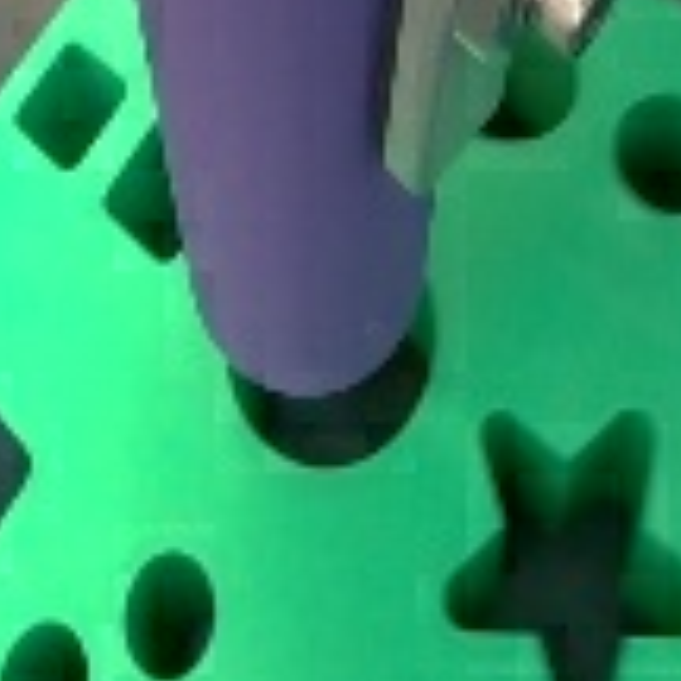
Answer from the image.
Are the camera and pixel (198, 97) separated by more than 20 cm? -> No.
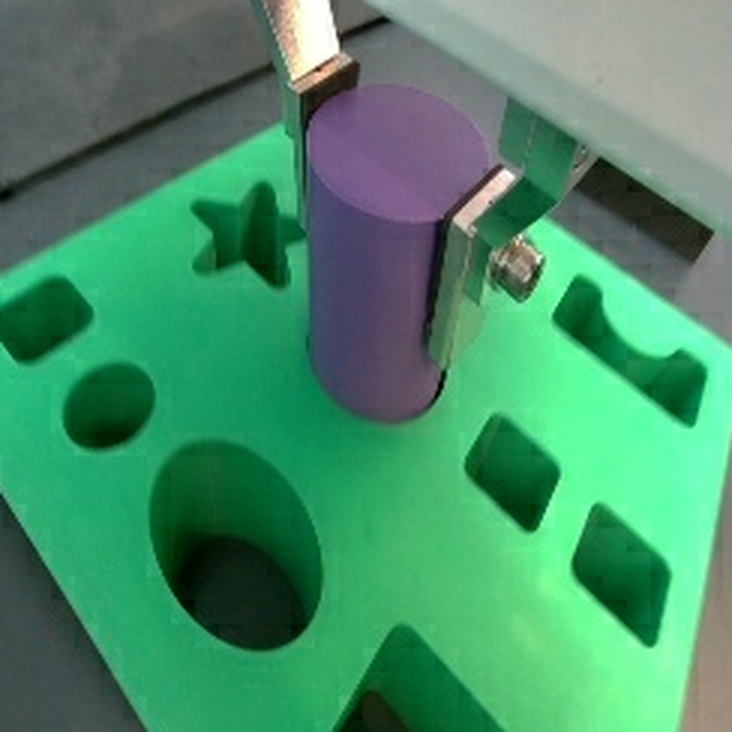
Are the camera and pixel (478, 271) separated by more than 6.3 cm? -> Yes.
